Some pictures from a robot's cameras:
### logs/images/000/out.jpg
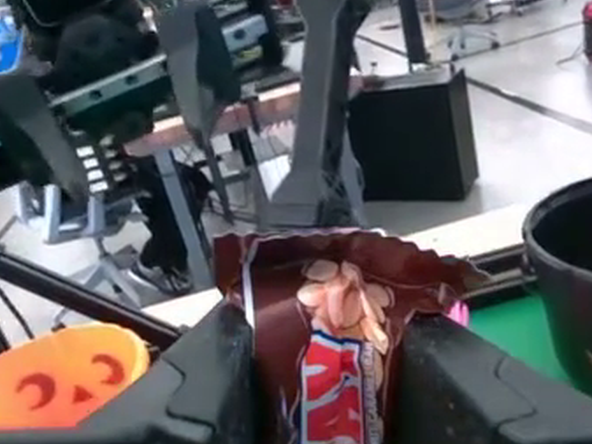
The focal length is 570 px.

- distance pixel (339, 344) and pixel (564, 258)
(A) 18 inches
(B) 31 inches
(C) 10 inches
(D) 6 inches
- A
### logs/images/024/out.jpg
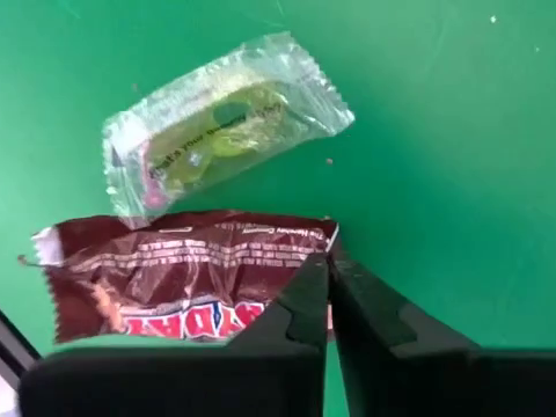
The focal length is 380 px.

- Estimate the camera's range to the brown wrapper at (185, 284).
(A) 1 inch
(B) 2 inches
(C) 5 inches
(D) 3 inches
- C
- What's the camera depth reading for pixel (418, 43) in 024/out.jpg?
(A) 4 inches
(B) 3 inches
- A
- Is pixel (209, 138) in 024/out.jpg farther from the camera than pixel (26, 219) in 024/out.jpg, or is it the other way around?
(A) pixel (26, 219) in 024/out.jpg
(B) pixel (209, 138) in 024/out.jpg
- A
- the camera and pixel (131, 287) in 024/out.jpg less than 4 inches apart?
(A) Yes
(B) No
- B
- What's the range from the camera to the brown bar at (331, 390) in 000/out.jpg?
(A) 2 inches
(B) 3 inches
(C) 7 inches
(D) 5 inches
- B
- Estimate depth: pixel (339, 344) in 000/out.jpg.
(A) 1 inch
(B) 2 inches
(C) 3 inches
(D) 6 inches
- C
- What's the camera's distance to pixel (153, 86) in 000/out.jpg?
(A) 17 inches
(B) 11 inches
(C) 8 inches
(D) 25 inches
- B
